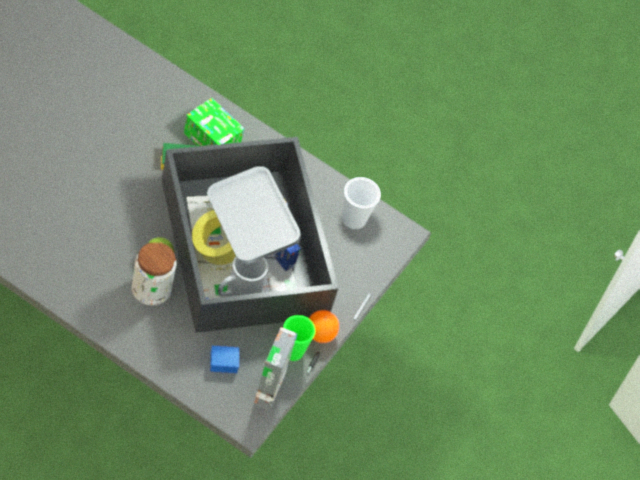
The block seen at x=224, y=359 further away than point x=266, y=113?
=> No.
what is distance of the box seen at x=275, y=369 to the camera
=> 384 centimetres.
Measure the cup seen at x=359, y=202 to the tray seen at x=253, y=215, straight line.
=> 29 centimetres.
